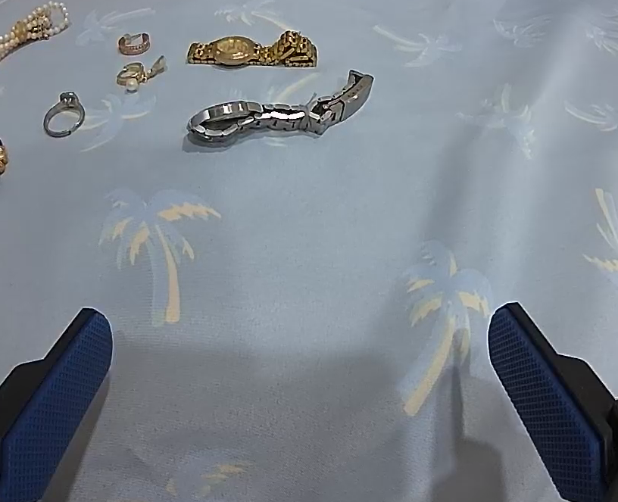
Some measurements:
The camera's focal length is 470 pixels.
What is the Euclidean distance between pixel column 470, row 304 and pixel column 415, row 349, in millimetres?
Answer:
Best guess: 25 mm.
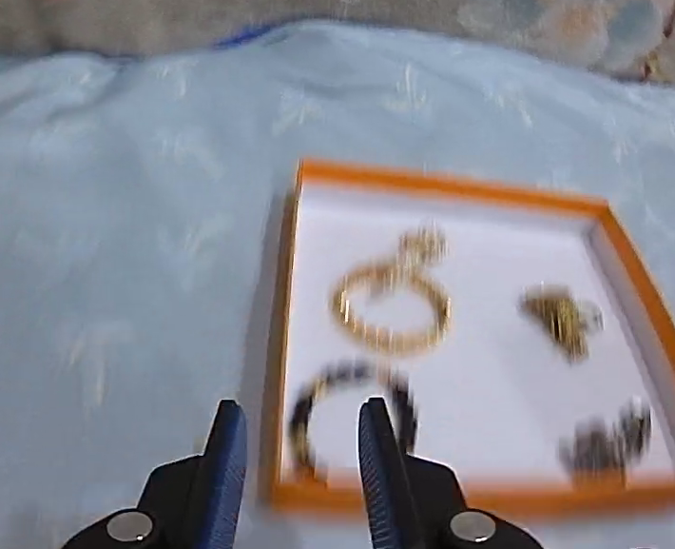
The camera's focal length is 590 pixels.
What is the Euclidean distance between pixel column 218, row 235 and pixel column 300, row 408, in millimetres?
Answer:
Best guess: 120 mm.
